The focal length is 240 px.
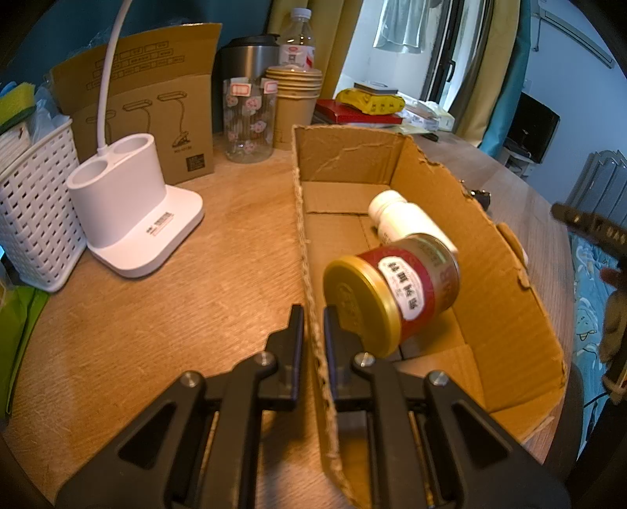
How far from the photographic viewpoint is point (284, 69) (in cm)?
23.2

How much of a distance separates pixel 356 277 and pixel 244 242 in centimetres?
11.2

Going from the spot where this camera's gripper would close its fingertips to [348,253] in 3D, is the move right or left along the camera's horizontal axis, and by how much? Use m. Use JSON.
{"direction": "right", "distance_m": 0.029}

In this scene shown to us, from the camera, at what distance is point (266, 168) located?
270 millimetres

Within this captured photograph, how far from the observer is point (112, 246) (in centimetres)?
14.5

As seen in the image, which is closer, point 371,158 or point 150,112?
point 150,112

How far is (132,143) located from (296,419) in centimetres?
24.8

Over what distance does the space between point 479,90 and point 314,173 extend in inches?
44.76

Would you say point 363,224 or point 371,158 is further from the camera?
point 371,158

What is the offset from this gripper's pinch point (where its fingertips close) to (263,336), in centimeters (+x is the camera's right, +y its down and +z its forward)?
(-2.8, 1.5, 0.5)

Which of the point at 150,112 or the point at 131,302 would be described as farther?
the point at 150,112

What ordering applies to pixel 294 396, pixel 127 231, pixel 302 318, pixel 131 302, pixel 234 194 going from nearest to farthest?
pixel 294 396
pixel 302 318
pixel 131 302
pixel 127 231
pixel 234 194

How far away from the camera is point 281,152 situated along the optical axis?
12.05 inches

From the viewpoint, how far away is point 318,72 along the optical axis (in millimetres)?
246

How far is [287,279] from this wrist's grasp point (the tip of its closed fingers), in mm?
43

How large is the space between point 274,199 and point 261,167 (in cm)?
7.0

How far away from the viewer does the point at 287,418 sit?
104 millimetres

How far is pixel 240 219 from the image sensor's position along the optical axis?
20.4 cm

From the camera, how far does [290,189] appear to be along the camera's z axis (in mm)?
244

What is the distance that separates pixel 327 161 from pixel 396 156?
0.250 feet

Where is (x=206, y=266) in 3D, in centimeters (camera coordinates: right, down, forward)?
(-7.7, 1.0, 16.5)

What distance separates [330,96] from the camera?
43.7 cm

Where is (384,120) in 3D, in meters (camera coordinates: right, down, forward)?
(0.145, -0.263, 0.412)

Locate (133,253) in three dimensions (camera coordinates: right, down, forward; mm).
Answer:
(-135, 1, 145)

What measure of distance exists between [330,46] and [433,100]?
0.86 metres

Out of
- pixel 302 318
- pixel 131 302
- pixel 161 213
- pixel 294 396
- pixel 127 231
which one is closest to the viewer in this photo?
pixel 294 396

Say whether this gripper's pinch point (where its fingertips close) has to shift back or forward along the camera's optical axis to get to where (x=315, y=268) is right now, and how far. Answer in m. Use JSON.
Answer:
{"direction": "forward", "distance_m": 0.043}
